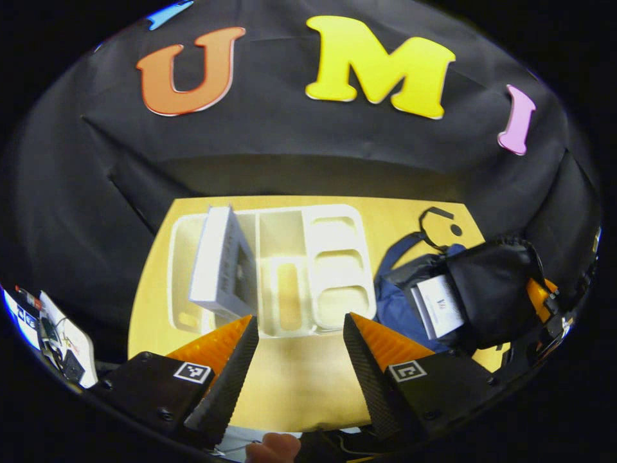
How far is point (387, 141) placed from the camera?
0.43 meters

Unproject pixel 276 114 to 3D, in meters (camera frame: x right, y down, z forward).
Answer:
(-0.068, -0.293, 0.376)

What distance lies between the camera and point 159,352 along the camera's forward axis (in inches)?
10.99

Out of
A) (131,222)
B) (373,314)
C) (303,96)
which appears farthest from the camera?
(131,222)

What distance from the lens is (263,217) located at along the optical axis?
1.109ft

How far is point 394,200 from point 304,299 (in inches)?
18.30

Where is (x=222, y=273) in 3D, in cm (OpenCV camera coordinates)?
(-10.2, 5.6, 22.1)

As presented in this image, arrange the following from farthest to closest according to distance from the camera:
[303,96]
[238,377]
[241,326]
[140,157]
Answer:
[140,157] > [303,96] > [241,326] > [238,377]

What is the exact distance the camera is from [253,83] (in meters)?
0.31

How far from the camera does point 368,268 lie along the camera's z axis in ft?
0.98

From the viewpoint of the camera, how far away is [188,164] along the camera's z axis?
47.9cm

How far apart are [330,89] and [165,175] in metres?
0.55

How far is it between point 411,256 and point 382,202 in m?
0.23

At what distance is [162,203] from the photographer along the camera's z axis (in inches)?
24.12

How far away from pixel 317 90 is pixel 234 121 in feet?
0.66

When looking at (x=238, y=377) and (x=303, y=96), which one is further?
(x=303, y=96)

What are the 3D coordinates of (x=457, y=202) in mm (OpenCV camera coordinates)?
(608, -134, 660)

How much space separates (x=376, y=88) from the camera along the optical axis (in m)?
0.31

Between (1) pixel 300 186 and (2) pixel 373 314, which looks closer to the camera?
(2) pixel 373 314

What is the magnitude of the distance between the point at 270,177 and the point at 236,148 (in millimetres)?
134

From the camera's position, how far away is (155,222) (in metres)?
0.70

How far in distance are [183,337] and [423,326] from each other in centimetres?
52.8

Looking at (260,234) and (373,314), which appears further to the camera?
(260,234)
